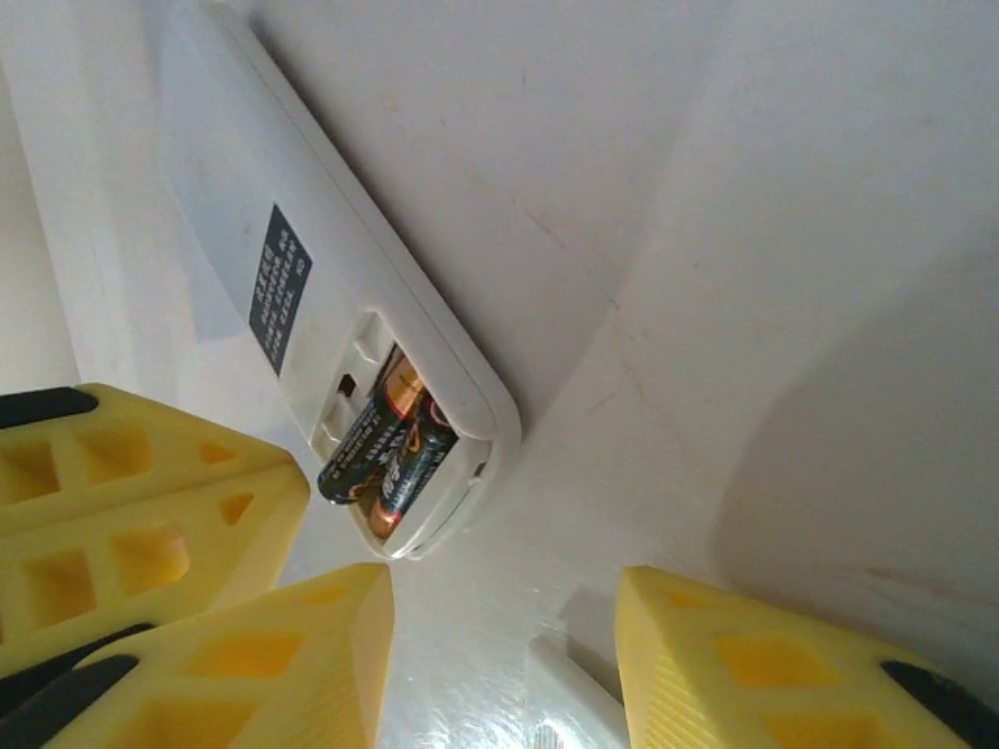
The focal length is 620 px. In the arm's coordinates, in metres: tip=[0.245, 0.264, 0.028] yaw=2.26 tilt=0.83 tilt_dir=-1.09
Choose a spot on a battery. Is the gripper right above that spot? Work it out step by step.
Battery: pixel (376, 436)
Spot straight below the gripper: (579, 549)
Offset right in the image ~ -0.036 m
Offset up in the image ~ 0.014 m
Image right, in the arm's axes = (cos(yaw), sin(yaw)) = (cos(2.26), sin(2.26)) = (-0.636, 0.772)
Image up, in the arm's axes = (-sin(yaw), cos(yaw)) = (-0.772, -0.636)
Move = offset right * image right + offset up * image up = -0.036 * (-0.636, 0.772) + 0.014 * (-0.772, -0.636) = (0.012, -0.037) m
Goal = tip + move = (0.245, 0.264) + (0.012, -0.037) = (0.257, 0.227) m
Length of the move = sqrt(0.012**2 + (-0.037)**2) = 0.039 m
Lined up (within 0.02 m)? 0.039 >= 0.02, so no
